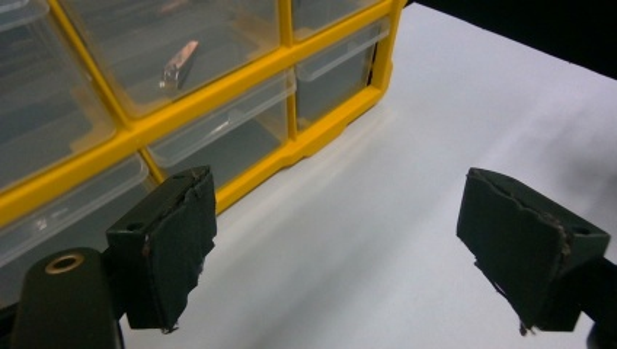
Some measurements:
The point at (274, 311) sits 23cm from the camera.
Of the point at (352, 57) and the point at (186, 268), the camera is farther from the point at (352, 57).
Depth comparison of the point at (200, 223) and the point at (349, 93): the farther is the point at (349, 93).
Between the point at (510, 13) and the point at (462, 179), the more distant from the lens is the point at (510, 13).
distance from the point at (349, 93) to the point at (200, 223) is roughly 27cm
